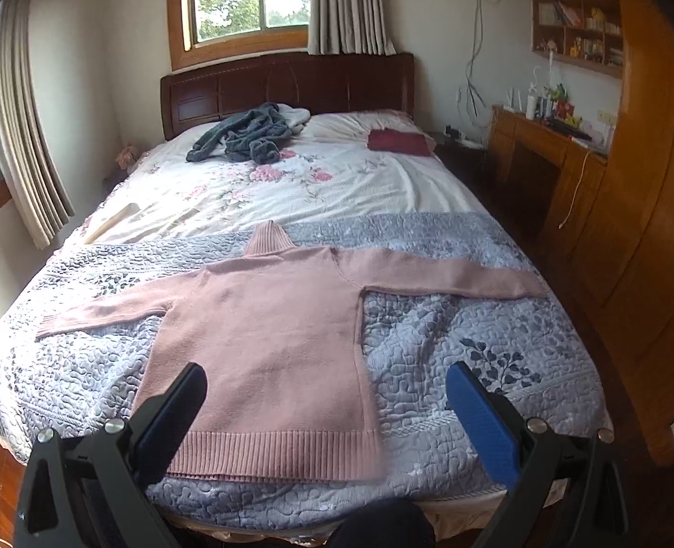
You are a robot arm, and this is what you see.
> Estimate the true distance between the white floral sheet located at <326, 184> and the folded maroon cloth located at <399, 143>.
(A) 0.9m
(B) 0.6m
B
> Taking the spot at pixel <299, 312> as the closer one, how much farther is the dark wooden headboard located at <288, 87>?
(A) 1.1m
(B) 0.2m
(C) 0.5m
A
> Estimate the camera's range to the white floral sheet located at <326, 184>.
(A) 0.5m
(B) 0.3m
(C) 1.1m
C
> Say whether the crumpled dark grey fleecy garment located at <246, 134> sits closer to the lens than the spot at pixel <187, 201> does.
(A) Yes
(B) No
B
